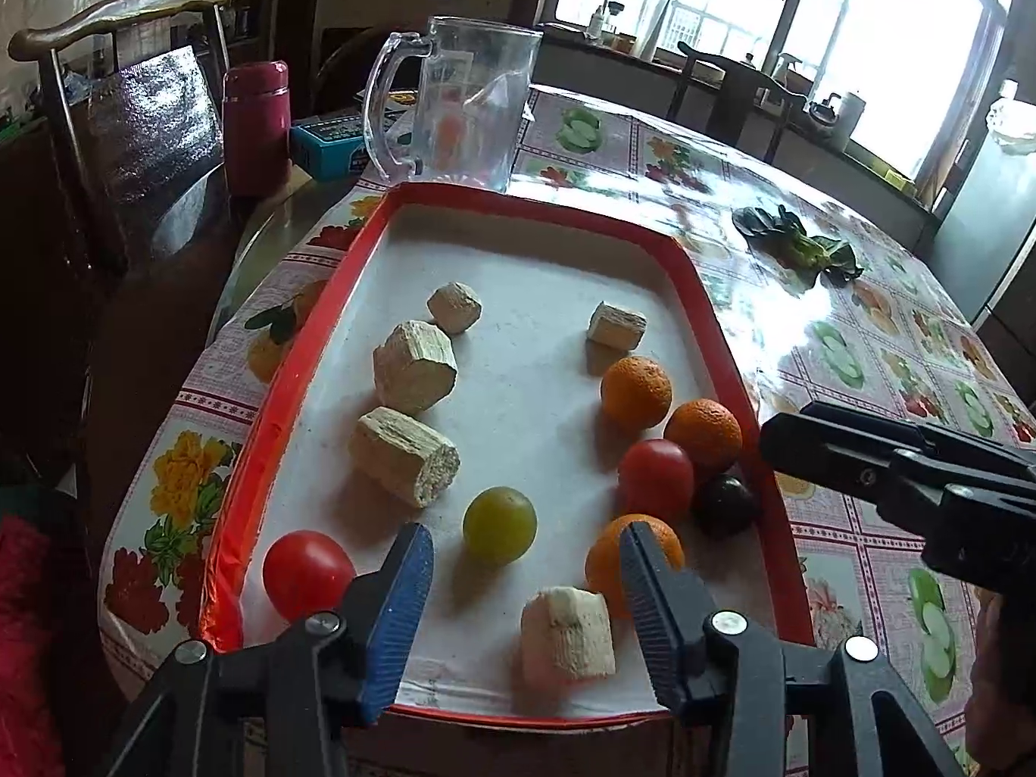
Prompt: In a depth visualization where nearer surfaces are drawn brighter, which would appear darker, the green fruit @ (499, 522) or the pink bottle @ (254, 88)?
Response: the pink bottle

Prompt: In an unmirrored copy of the camera image, which side of the pink bottle @ (254, 88) would the green fruit @ (499, 522) appear on: right or left?
Response: right

Prompt: If the gripper drifted off the green fruit @ (499, 522) and ended up over the pink bottle @ (254, 88), which way did it drift, right or left?
Response: left

